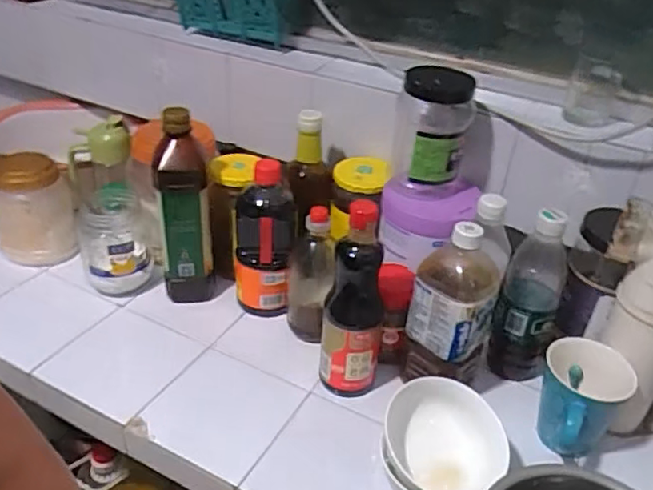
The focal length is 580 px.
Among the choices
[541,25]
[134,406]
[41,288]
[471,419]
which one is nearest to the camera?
[471,419]

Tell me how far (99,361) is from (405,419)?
1.285 feet

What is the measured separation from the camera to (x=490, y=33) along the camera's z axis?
794 millimetres

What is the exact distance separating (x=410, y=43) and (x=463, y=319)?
434 mm

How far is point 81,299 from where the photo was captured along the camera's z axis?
81.8 centimetres

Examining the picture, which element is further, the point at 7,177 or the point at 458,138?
the point at 7,177

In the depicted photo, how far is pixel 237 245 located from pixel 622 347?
478mm

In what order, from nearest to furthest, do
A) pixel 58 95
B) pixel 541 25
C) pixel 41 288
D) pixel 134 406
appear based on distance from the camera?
pixel 134 406, pixel 541 25, pixel 41 288, pixel 58 95

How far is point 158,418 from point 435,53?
0.600m

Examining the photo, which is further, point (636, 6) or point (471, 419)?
point (636, 6)

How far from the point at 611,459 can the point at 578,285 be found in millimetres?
195

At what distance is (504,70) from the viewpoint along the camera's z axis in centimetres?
78.1

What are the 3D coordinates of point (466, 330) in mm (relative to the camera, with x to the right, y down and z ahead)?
(150, 91, 624)

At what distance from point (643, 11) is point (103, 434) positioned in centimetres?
80.5

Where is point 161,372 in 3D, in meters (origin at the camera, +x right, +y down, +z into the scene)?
(-0.203, 0.157, 0.718)

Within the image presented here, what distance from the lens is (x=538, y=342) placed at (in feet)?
2.277

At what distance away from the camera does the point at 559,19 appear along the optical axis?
0.742 metres

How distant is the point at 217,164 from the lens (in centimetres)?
81.2

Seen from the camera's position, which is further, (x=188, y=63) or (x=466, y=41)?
(x=188, y=63)

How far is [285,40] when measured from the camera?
878 millimetres

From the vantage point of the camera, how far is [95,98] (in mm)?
1087

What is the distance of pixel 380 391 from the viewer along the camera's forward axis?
698 mm

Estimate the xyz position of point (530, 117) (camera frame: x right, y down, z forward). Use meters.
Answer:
(0.271, -0.169, 0.774)
